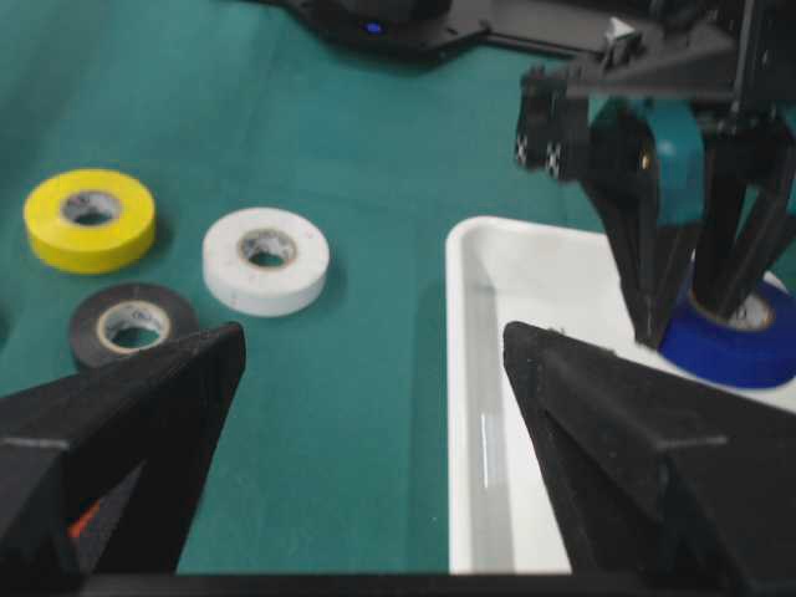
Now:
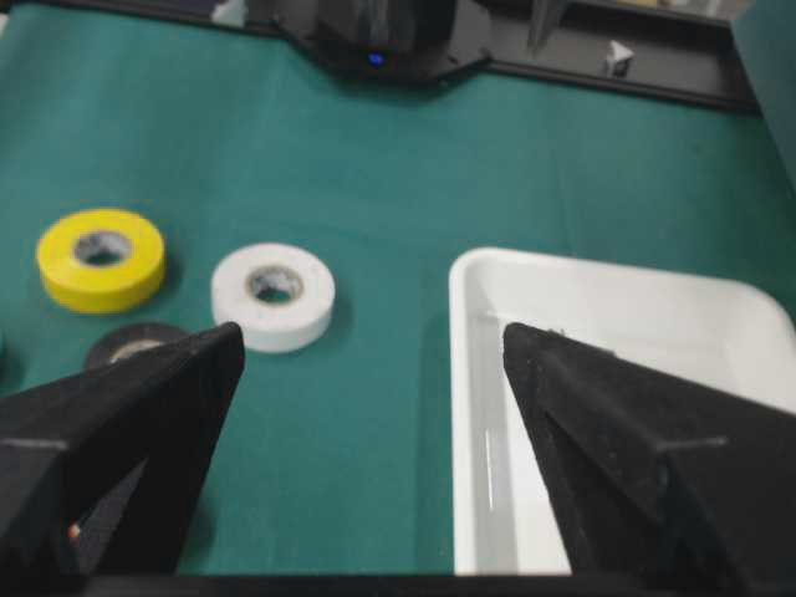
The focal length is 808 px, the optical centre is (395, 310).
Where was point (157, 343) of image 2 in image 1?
[146, 304]
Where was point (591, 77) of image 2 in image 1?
[591, 52]
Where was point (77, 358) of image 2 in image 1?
[64, 318]
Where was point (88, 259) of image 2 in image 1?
[77, 219]
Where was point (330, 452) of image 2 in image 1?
[322, 416]
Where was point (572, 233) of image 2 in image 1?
[571, 205]
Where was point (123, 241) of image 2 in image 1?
[113, 202]
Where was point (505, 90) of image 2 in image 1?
[504, 62]
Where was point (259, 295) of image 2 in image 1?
[251, 259]
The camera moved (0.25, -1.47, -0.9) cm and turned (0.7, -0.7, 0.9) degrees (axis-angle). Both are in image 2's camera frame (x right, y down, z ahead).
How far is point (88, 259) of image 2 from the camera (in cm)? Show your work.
In image 1: (77, 219)
Lens distortion: small
Corrected for the turn = (77, 219) rotated by (-0.7, 0.7, -0.9) degrees = (87, 234)
Shift in y = 234 - 259 = -25 px
Pixels from centre = 234 - 310 = -76 px
Depth = (focal length * move down - pixels from centre * move ahead) / shift = (808 * (-1.47) - (-76) * (-0.9)) / (-25) = (-1187.76 - 68.4) / (-25) = -1256.16 / (-25) = 50.2 cm
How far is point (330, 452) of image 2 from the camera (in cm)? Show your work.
In image 1: (322, 416)
Lens distortion: small
Corrected for the turn = (322, 416) rotated by (-0.7, 0.7, -0.9) degrees = (334, 427)
Shift in y = 427 - 452 = -25 px
Pixels from centre = 427 - 310 = 117 px
Depth = (focal length * move down - pixels from centre * move ahead) / shift = (808 * (-1.47) - 117 * (-0.9)) / (-25) = (-1187.76 - (-105.3)) / (-25) = -1082.46 / (-25) = 43.3 cm
